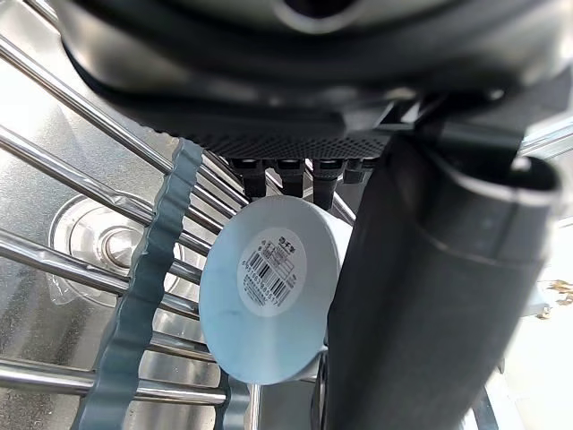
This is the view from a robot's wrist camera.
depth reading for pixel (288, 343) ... 0.094 metres
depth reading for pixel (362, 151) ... 0.076 metres
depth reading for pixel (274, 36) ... 0.041 metres
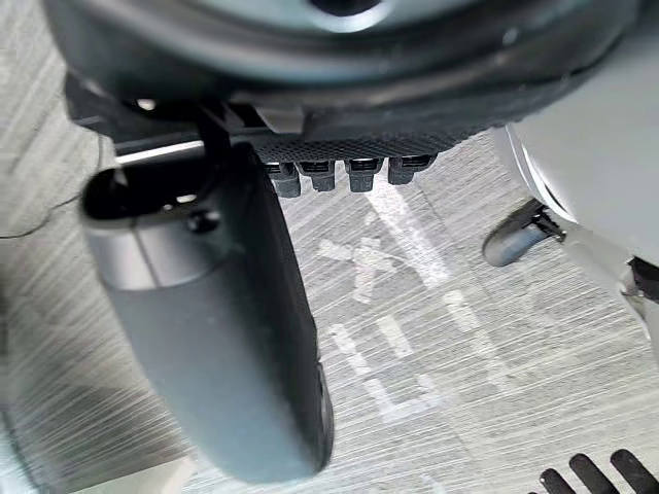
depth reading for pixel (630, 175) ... 0.104 metres
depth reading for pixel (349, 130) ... 0.061 metres
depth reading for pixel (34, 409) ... 1.177 metres
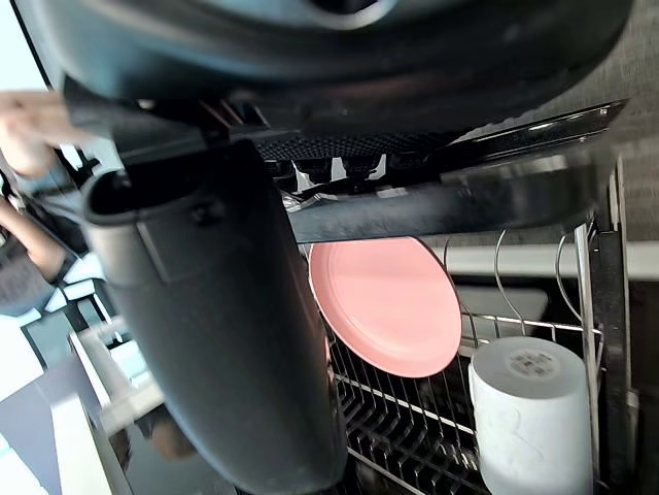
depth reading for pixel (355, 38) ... 0.041 metres
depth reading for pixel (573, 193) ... 0.066 metres
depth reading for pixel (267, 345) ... 0.055 metres
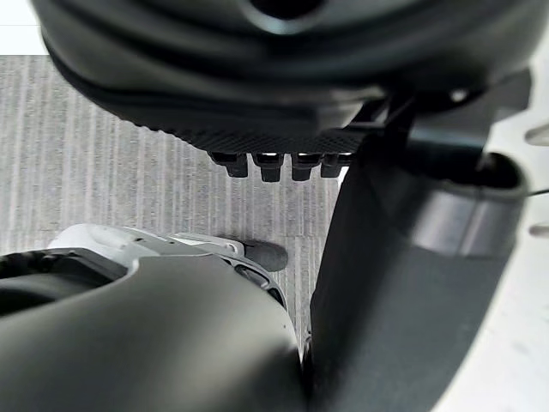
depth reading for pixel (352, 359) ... 0.060 metres
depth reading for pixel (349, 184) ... 0.061 metres
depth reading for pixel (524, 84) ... 0.044 metres
